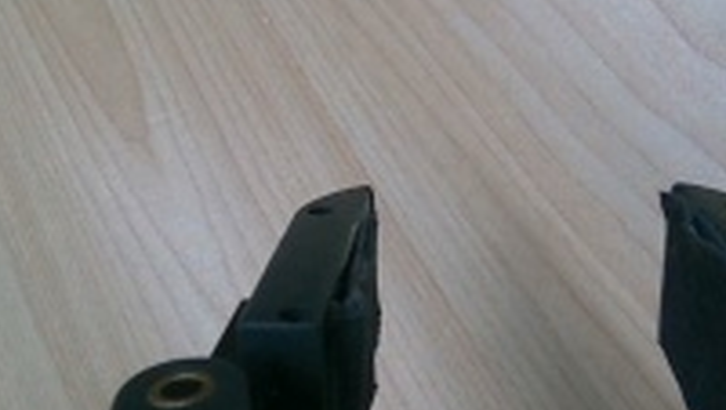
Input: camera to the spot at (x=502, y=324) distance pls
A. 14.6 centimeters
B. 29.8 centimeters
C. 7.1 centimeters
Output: A
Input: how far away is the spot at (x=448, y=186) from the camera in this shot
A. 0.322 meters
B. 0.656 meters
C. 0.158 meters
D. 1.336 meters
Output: C
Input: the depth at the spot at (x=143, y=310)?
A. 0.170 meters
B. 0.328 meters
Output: A
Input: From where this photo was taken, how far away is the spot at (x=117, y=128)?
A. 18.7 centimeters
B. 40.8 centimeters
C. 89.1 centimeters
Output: A
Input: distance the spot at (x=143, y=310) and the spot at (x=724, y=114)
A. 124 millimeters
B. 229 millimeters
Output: A
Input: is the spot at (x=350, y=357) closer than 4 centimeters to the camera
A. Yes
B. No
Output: B
